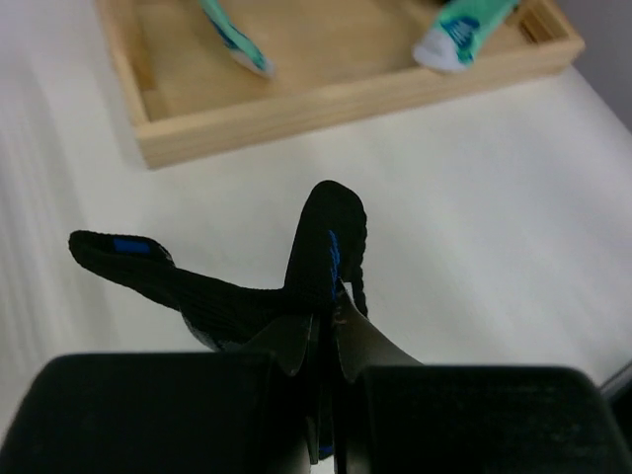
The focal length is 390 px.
> am i right that the spot at pixel (527, 346) is further from camera than the spot at pixel (575, 238)
(a) No (b) Yes
a
> Of the two, the spot at pixel (506, 177) and the spot at pixel (29, 276), which is closest to the camera?
(a) the spot at pixel (29, 276) (b) the spot at pixel (506, 177)
a
> How distant is the spot at pixel (274, 206) from the spot at pixel (29, 276)?
(a) 8.7 inches (b) 6.1 inches
a
